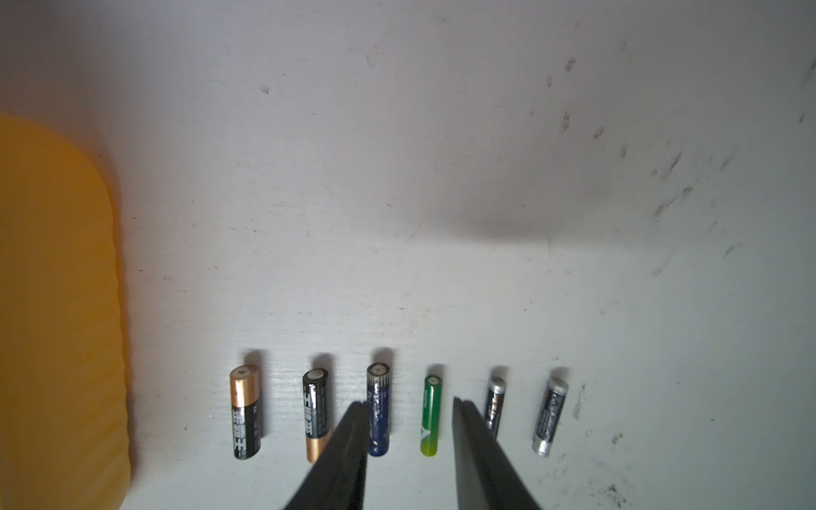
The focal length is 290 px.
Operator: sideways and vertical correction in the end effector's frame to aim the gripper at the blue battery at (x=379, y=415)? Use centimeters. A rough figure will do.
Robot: 2 cm left; 6 cm down.
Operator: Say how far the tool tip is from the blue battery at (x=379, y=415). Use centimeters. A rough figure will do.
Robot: 7 cm.
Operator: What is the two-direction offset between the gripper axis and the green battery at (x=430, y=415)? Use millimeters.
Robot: 12 mm right; 61 mm down.
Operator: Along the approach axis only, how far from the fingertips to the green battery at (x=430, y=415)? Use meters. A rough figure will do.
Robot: 0.04 m.
